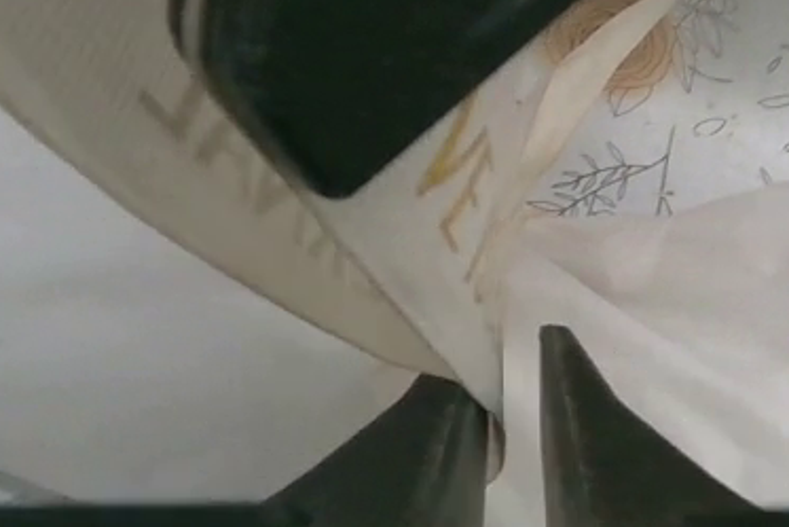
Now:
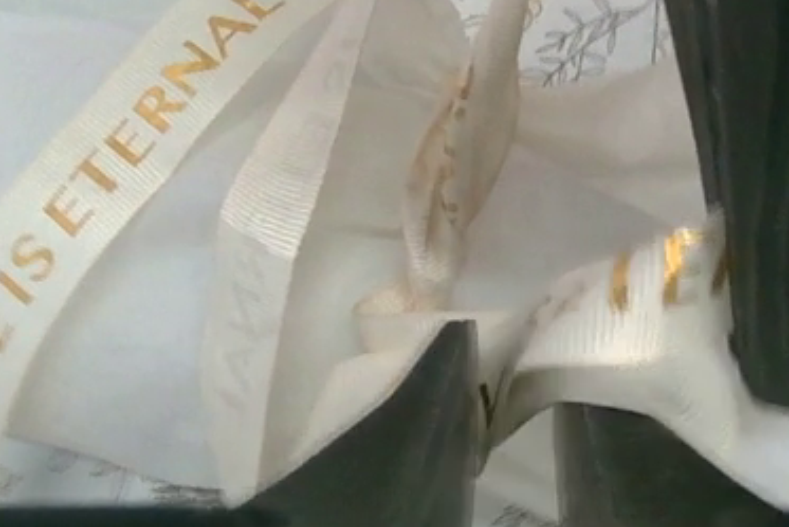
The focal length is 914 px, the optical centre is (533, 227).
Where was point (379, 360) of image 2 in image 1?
hidden
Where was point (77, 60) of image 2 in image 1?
hidden
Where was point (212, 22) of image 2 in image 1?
hidden
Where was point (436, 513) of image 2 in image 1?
on the gripper
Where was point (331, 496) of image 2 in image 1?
on the gripper
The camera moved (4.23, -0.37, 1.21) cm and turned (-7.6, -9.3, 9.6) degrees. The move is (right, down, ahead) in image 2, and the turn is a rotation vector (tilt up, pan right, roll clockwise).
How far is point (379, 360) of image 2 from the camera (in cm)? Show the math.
Same point in image 1: hidden, so can't triangulate
Depth ≈ 15.3 cm
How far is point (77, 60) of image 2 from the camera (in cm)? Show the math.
Same point in image 1: hidden, so can't triangulate
Depth ≈ 19.8 cm
